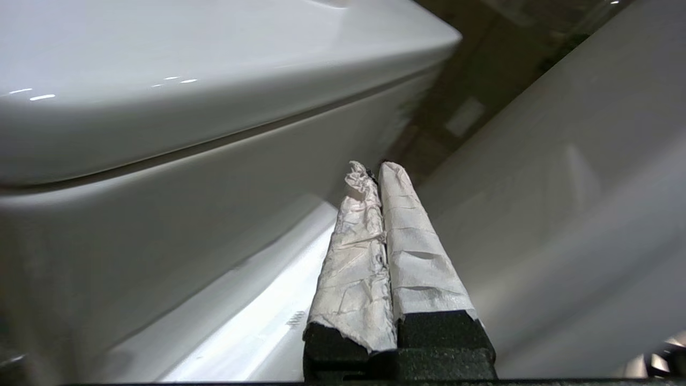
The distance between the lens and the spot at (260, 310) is 0.385m.
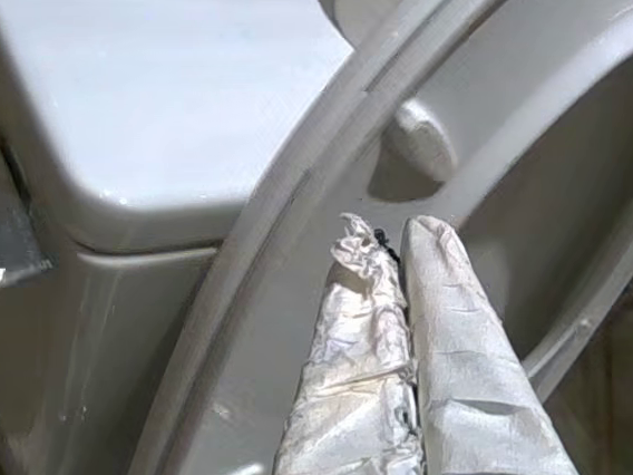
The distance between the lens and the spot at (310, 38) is 0.380m.
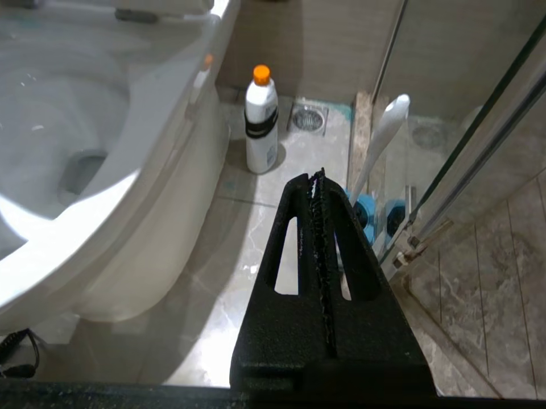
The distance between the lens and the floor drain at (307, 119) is 0.931m.
